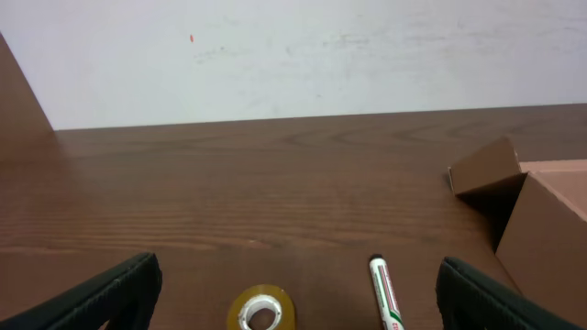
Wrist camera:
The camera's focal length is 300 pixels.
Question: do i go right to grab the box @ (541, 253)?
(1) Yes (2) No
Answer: 1

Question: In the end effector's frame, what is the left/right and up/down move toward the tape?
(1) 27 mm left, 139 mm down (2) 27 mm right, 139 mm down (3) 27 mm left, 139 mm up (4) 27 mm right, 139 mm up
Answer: 1

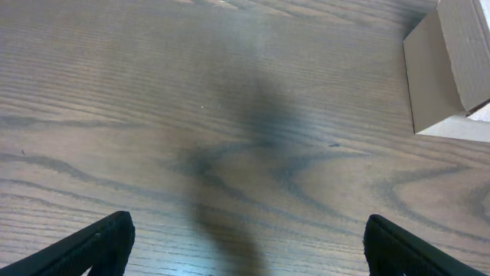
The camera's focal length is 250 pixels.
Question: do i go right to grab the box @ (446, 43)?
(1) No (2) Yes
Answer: 2

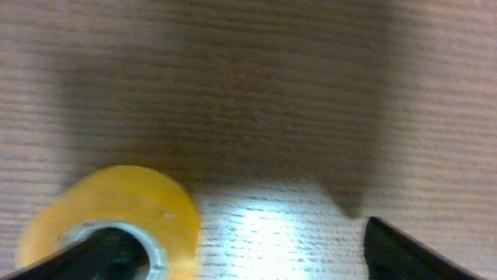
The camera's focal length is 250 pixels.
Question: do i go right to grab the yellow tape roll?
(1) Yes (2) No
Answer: 2

